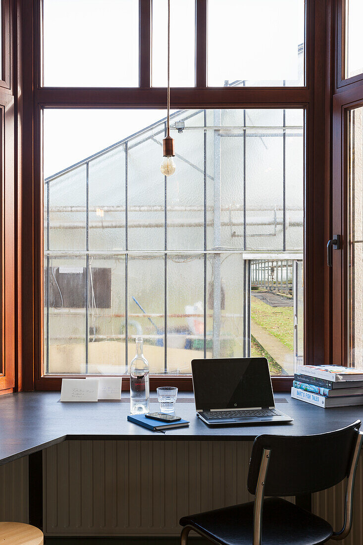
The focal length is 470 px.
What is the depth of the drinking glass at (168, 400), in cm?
185.4
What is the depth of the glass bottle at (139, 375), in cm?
190.3
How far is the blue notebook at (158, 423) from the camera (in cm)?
167.2
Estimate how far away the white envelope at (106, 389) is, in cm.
212.3
